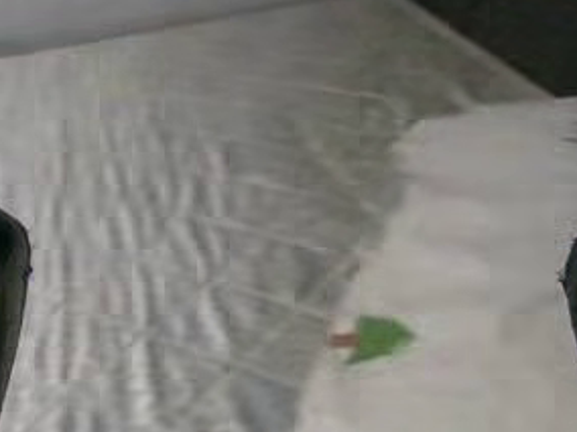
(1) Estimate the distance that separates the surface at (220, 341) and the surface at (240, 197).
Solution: About 9.5 inches.
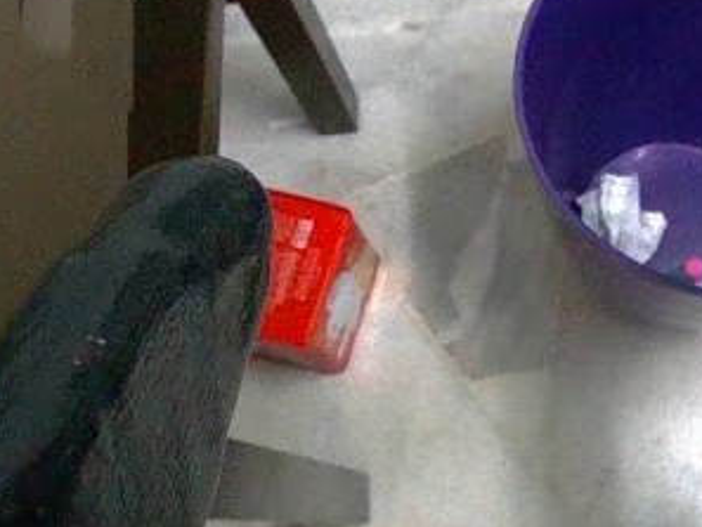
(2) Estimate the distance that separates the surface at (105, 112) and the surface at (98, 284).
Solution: About 9.8 inches.
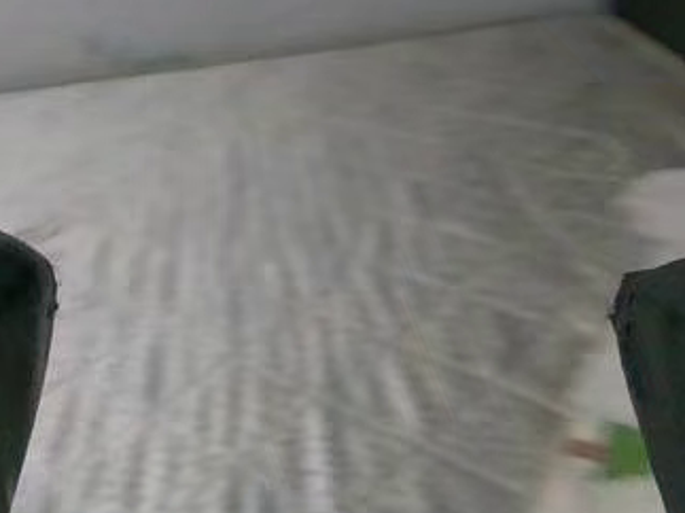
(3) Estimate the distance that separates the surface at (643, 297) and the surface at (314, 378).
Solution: About 24.1 inches.
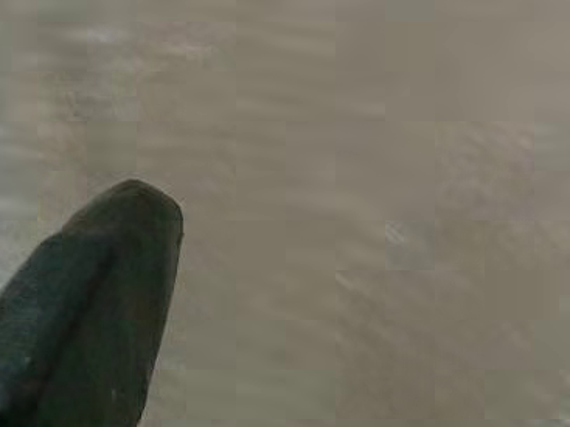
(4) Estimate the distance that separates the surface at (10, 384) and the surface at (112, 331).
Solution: About 0.6 inches.
